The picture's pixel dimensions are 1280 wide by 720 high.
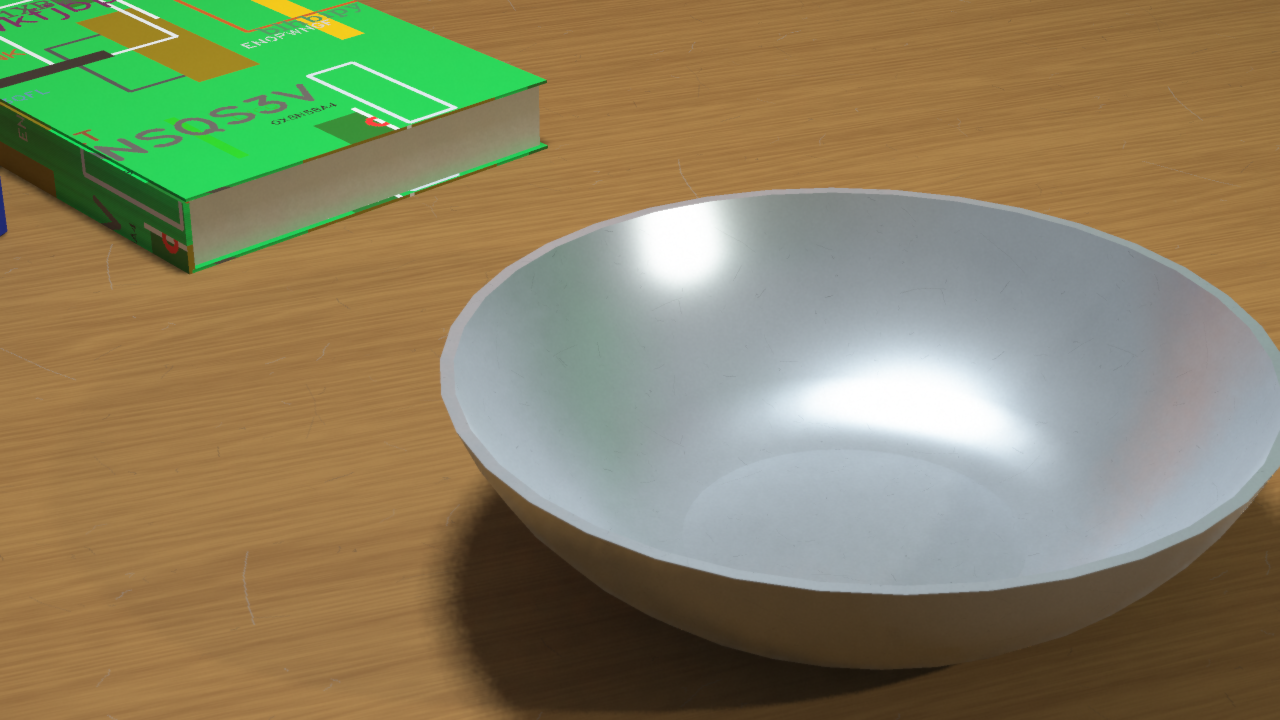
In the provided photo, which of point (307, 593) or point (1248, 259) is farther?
point (1248, 259)

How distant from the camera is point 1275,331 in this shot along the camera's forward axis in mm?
646

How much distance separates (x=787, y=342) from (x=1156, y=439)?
96 millimetres

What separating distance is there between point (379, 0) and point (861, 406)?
0.345 meters

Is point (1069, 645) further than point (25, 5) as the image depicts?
No

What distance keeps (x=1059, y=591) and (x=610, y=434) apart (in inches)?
5.71

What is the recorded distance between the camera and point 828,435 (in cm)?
58.6

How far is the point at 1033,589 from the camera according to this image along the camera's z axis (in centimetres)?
45.1

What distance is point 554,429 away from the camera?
0.556 meters

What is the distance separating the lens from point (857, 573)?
1.753ft

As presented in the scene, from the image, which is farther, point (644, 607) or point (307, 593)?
point (307, 593)

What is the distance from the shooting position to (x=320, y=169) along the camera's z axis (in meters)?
0.696

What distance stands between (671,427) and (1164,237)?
0.192 m

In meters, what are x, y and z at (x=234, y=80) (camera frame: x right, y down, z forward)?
(-0.123, -0.085, 0.741)

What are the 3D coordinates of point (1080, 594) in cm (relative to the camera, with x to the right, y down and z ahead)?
(8.3, 4.4, 45.9)

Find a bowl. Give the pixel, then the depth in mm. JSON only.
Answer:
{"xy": [864, 419], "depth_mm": 591}

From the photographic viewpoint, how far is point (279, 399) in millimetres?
611

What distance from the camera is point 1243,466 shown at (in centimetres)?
51.2
